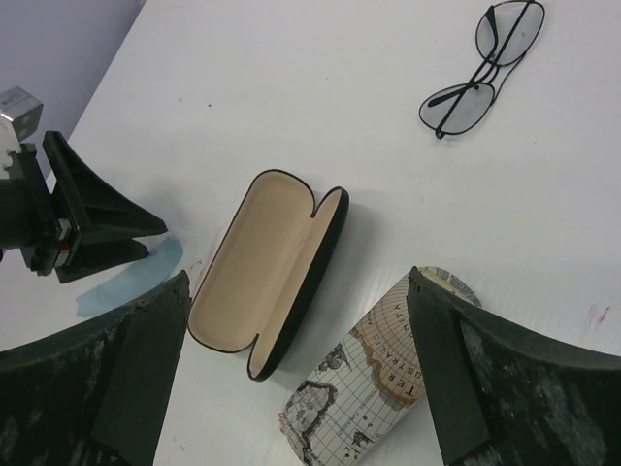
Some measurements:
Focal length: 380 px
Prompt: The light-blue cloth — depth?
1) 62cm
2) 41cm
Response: 2) 41cm

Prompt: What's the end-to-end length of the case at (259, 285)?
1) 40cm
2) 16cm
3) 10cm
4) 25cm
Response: 2) 16cm

